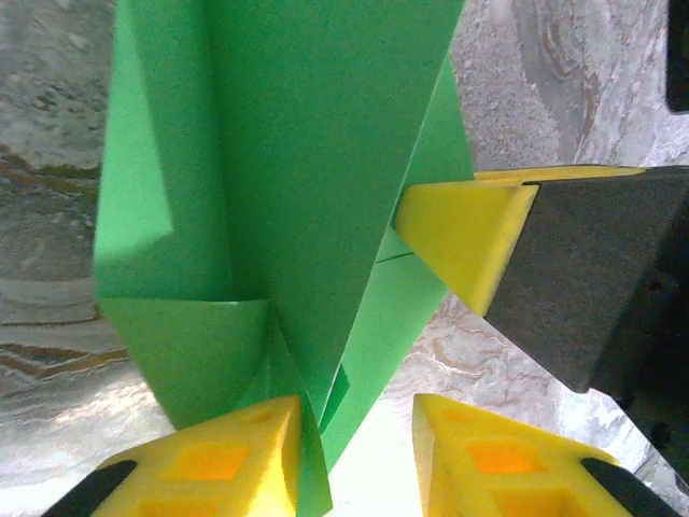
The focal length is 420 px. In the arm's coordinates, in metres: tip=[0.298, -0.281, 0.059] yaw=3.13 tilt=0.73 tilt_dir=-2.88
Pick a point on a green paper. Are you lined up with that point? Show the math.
Green paper: at (211, 360)
Spot straight below the gripper: (318, 391)
Gap right in the picture ≈ -0.022 m
Gap up in the picture ≈ 0.014 m
Picture right, in the arm's axes = (cos(yaw), sin(yaw)) = (cos(3.13), sin(3.13)) = (-1.000, 0.012)
Picture up, in the arm's axes = (-sin(yaw), cos(yaw)) = (-0.012, -1.000)
Move = gap right * picture right + gap up * picture up = -0.022 * (-1.000, 0.012) + 0.014 * (-0.012, -1.000) = (0.022, -0.014) m
New position = tip + move = (0.298, -0.281) + (0.022, -0.014) = (0.320, -0.295) m
Distance to move = sqrt(0.022^2 + (-0.014)^2) = 0.026 m
Lined up (within 0.02 m)? 0.026 >= 0.02, so no
